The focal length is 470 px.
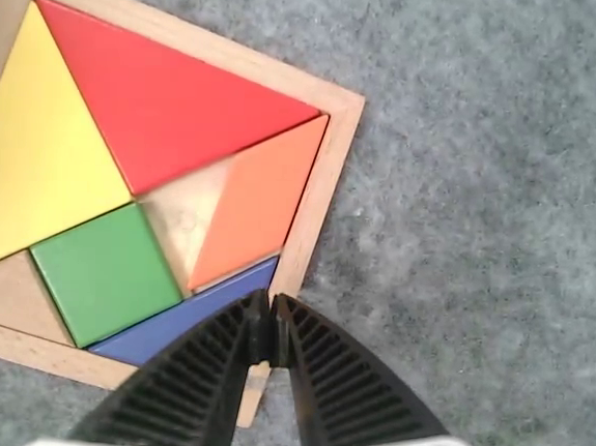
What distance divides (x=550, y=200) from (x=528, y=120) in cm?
3.2

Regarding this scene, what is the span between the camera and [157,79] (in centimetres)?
15.3

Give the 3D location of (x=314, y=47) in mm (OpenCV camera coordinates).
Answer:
(6, -64, 170)

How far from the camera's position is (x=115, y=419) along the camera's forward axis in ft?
0.27

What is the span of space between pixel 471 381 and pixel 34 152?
0.562ft

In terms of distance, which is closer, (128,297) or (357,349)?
(357,349)

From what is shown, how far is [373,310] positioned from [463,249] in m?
0.04

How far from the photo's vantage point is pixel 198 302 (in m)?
0.15

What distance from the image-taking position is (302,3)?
0.17m

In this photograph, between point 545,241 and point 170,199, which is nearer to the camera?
point 170,199

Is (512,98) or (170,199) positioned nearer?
(170,199)

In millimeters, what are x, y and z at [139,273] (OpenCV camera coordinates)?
(-51, 16, 151)

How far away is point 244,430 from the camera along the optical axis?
0.541 feet

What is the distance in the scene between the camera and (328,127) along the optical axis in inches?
6.36

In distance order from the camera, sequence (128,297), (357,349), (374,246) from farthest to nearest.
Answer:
(374,246)
(128,297)
(357,349)

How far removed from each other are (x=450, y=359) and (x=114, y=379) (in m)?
0.12

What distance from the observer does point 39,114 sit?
0.15 meters

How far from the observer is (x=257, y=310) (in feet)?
0.40

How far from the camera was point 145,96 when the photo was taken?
152 millimetres

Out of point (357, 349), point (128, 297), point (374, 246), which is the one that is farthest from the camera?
point (374, 246)

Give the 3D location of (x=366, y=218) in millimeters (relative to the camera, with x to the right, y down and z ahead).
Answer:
(25, -2, 171)

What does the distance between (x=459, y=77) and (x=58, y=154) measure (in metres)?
0.14

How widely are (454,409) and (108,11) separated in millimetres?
184
